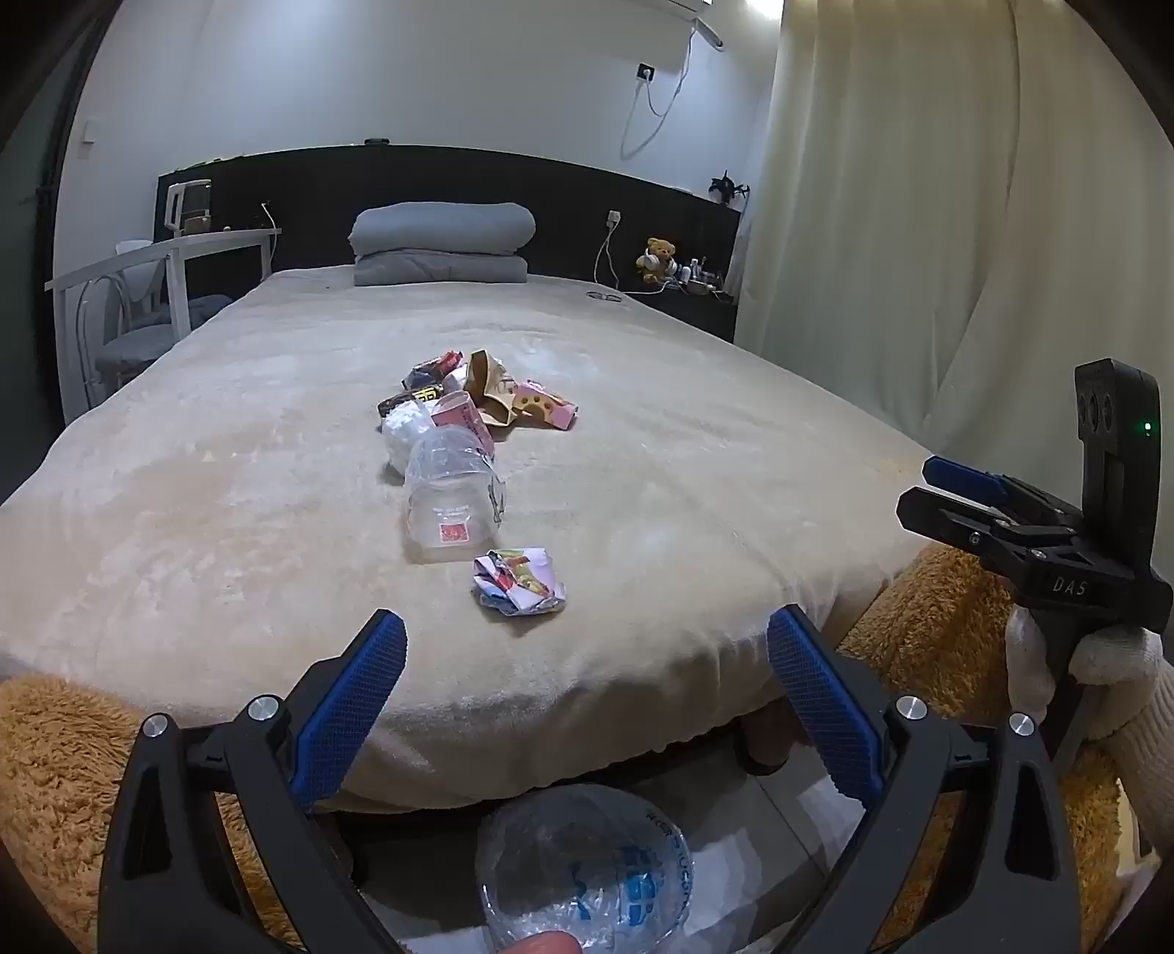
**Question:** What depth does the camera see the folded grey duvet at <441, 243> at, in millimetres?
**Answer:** 1365

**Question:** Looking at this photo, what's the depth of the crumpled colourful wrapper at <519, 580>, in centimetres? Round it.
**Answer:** 27

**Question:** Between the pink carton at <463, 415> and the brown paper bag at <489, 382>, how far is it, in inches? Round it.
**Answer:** 3

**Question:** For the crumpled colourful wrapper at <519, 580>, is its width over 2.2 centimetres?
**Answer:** yes

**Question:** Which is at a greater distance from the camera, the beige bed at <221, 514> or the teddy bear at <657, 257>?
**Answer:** teddy bear

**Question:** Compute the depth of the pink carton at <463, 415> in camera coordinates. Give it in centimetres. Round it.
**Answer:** 35

